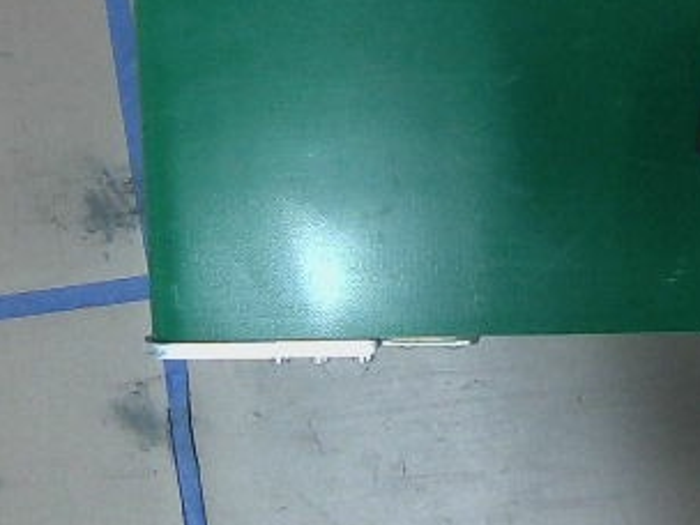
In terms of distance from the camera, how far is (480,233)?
345mm

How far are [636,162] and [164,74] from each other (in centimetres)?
15.8

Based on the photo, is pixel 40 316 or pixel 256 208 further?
pixel 40 316

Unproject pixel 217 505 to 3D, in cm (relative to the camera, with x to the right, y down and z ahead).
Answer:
(-5.4, 10.0, 45.3)

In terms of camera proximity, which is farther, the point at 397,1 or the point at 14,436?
the point at 14,436

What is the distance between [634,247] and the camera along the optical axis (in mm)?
336

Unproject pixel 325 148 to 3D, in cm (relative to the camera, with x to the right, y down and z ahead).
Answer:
(-0.8, -3.8, 35.2)

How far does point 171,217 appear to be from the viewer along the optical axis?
363 mm

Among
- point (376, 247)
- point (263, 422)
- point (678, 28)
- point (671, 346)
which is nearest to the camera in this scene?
point (678, 28)

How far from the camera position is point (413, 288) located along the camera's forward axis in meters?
0.35

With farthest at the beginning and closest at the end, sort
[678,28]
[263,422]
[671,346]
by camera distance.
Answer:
[263,422], [671,346], [678,28]

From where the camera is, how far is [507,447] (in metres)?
0.43

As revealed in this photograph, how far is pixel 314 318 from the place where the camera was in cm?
35.7

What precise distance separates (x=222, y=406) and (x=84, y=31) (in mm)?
163

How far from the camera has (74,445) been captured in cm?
46.1

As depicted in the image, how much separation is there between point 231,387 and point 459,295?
135mm

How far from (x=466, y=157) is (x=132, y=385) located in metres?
0.19

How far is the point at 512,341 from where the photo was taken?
1.379 ft

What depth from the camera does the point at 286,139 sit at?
353mm

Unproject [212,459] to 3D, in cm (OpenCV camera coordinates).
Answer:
(-5.6, 8.0, 45.1)

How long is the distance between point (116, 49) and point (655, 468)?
27.1 cm

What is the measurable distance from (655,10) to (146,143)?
17.3 cm
